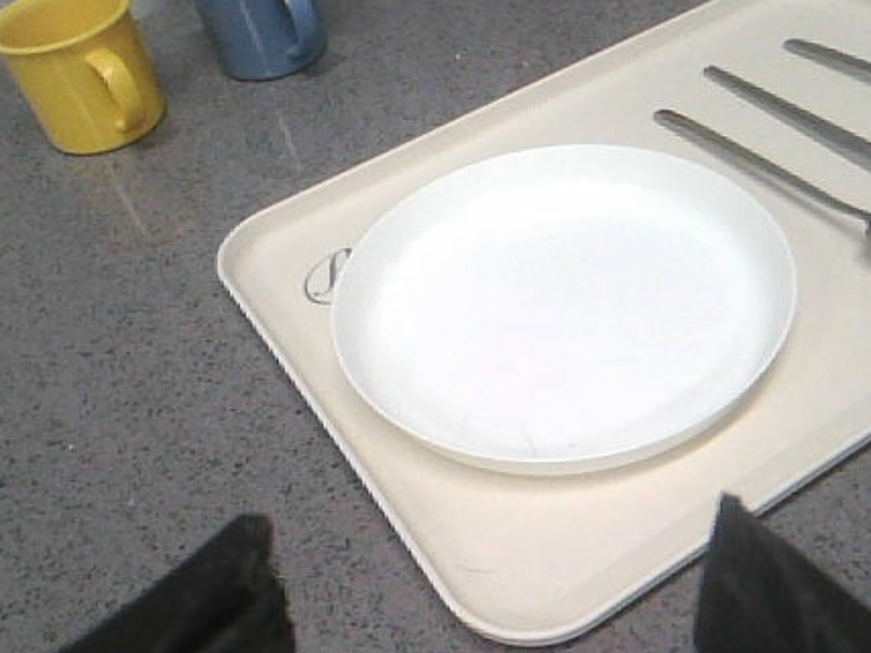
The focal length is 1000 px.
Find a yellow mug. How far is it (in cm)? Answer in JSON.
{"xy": [68, 43], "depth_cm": 49.9}
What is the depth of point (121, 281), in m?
0.469
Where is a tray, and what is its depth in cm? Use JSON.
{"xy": [534, 558], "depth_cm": 33.1}
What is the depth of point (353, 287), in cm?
41.7
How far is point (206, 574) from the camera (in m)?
0.094
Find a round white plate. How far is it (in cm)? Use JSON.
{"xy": [562, 308], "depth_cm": 41.0}
